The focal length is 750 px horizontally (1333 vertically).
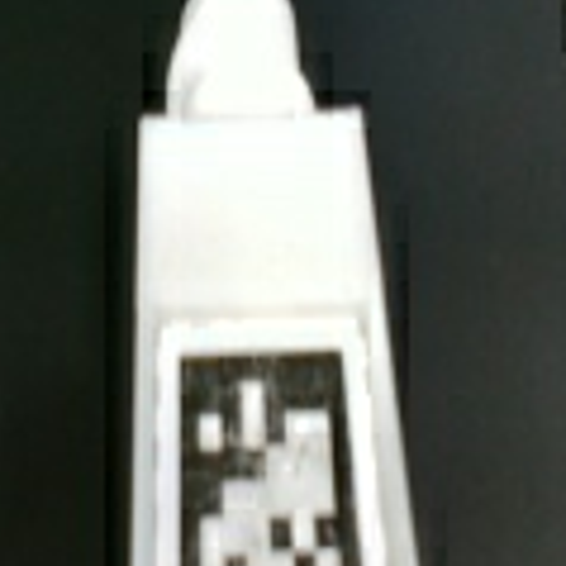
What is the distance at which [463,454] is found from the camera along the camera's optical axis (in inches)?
4.88

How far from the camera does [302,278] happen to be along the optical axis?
7.9 cm

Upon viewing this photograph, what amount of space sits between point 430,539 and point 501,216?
43 mm

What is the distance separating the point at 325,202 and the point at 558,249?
0.075 metres

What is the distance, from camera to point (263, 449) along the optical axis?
7.7cm

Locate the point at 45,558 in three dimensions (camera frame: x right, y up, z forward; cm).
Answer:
(-3.5, -2.3, 10.9)

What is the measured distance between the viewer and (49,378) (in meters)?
0.120

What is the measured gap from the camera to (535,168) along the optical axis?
0.490 ft

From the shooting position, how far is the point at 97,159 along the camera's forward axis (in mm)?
137

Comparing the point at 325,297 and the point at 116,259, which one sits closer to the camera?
the point at 325,297

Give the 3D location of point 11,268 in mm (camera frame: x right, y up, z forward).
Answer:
(-47, 1, 127)

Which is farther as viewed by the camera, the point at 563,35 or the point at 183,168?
the point at 563,35

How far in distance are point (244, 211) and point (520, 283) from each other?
74 millimetres

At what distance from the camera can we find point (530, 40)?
0.162 m

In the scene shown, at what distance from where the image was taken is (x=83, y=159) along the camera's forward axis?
0.450ft

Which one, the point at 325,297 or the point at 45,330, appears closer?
the point at 325,297

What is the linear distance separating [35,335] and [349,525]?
0.220 feet

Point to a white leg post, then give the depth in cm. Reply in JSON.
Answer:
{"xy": [263, 311], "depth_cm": 7.7}
